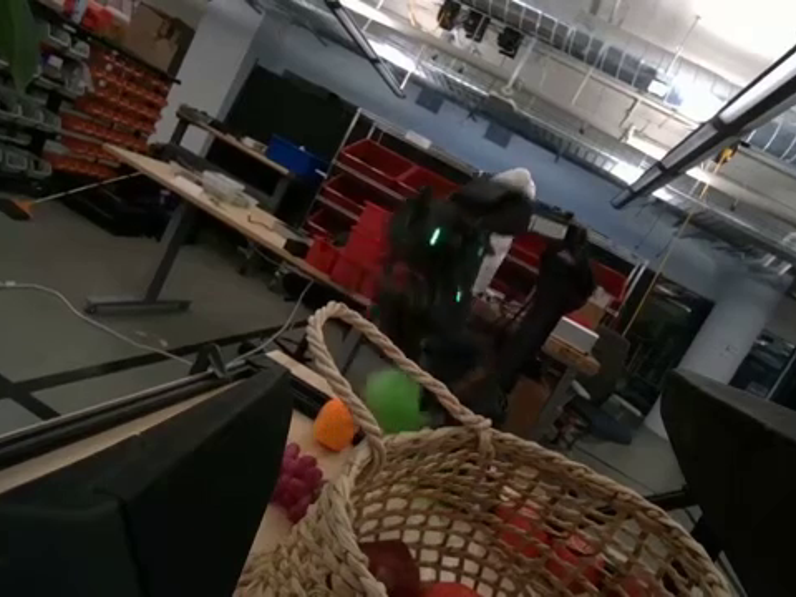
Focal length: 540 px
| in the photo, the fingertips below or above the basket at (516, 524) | above |
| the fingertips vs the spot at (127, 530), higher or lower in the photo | higher |
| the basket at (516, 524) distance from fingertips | 39 cm |
